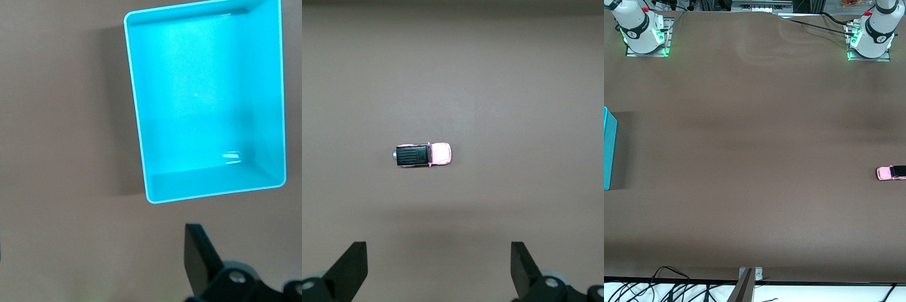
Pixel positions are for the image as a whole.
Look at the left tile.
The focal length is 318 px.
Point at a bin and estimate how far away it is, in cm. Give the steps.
Position in the image: (204, 88)
Endpoints: (135, 107), (283, 89)
Span in the image = √((283 − 135)² + (107 − 89)²) = 149 px
Actual span ≈ 25.7 cm
Distance = focal length × actual span ÷ span in the image = 318 × 25.7 ÷ 149 = 54.8 cm
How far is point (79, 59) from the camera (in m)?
0.597
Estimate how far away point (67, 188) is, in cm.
64.9
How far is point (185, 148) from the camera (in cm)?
62.9
